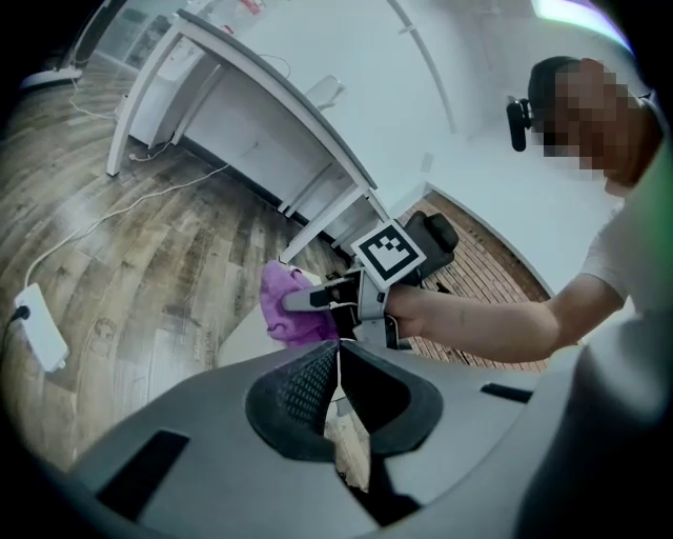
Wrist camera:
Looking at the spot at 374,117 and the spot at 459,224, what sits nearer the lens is the spot at 374,117.
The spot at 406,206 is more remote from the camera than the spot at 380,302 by 1.60 metres.
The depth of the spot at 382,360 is 0.07 metres.
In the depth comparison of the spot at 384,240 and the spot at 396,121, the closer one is the spot at 384,240.
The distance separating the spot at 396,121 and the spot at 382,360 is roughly 1.80 metres.
